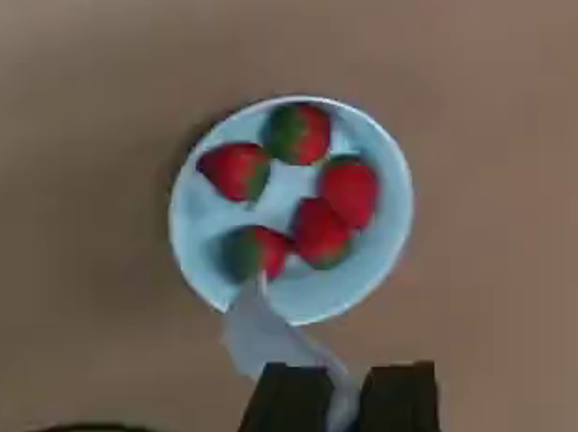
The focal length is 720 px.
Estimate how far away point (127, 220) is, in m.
0.368
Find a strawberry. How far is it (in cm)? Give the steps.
Pixel: (233, 166)
Edge pixels: (217, 189), (259, 147)
Apparent span = √((259 - 217)² + (189 - 147)²) = 59 px
True span ≈ 2.9 cm
Depth = focal length × true span / apparent span = 720 × 2.9 / 59 = 35.4 cm
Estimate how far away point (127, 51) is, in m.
0.347
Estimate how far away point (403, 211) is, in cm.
37.5
